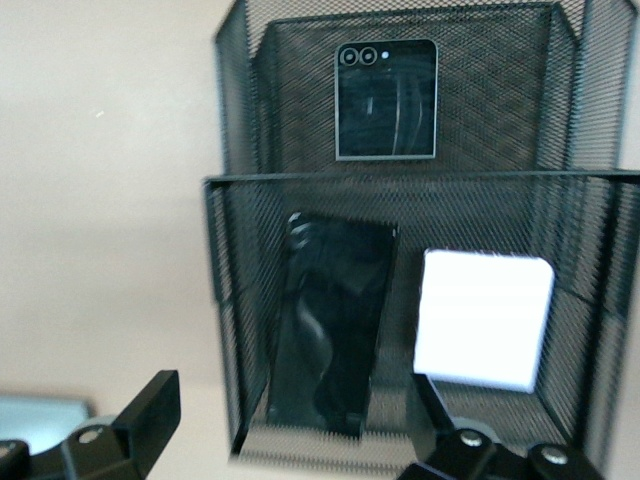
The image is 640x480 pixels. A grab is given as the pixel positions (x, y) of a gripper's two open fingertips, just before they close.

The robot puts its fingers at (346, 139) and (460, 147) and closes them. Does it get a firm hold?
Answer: No

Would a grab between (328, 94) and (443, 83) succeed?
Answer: Yes

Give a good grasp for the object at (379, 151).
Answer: [[328, 110], [443, 106]]

